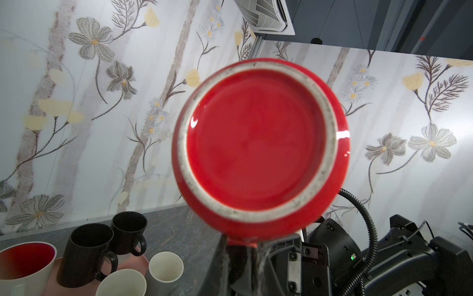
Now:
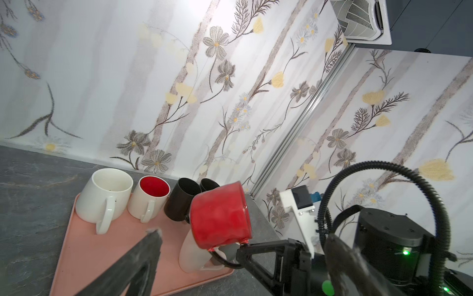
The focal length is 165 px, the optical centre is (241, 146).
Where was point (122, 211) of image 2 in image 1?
out of view
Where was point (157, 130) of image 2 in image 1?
[24, 170]
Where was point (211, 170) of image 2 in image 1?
[133, 195]
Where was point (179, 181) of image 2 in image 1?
[72, 234]
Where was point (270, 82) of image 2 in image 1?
[184, 82]
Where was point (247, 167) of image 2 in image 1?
hidden
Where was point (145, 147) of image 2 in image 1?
[6, 200]
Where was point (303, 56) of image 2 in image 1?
[214, 51]
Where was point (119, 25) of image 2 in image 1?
out of view
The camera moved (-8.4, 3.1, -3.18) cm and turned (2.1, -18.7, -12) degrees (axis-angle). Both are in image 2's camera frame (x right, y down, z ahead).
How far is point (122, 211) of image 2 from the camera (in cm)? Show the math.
Same point in image 1: out of view, so can't triangulate
Depth by eye ≈ 39.8 cm
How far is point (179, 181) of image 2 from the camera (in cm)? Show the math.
Same point in image 1: (72, 234)
Lens distortion: small, but non-square pixels can throw off triangulation
Depth by eye ≈ 51.5 cm
